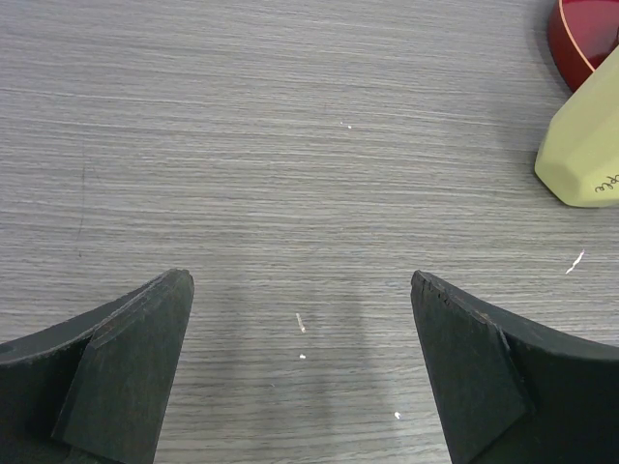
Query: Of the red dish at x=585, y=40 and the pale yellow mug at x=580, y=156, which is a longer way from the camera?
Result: red dish
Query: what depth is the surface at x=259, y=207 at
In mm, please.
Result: 231
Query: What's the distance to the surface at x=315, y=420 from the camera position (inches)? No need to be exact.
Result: 7
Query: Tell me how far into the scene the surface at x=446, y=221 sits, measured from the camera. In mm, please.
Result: 245
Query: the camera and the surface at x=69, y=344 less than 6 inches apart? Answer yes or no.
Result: yes
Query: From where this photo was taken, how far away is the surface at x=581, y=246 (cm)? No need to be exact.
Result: 25
